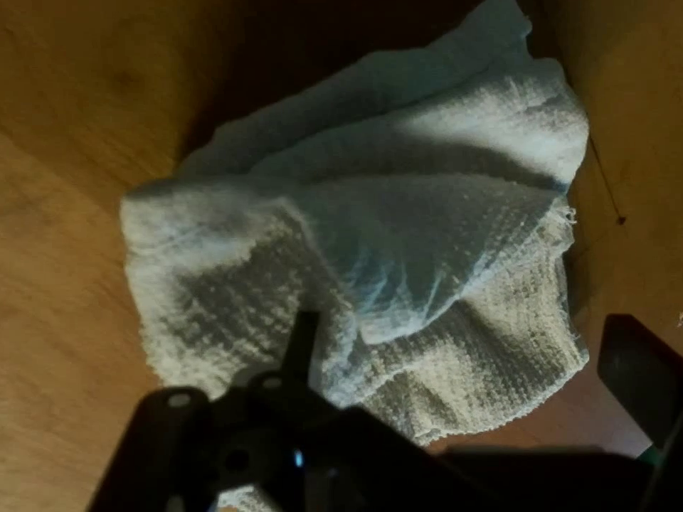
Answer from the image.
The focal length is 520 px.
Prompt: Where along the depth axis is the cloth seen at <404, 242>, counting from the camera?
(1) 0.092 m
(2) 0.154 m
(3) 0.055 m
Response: 2

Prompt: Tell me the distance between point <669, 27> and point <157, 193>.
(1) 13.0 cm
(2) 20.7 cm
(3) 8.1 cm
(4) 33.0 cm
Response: 2

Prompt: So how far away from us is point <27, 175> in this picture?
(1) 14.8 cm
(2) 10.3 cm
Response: 1

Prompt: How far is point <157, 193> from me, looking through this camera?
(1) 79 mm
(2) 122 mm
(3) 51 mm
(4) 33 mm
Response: 2

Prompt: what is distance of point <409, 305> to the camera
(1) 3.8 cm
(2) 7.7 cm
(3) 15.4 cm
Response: 3

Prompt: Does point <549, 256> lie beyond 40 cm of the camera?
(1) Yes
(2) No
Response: 2

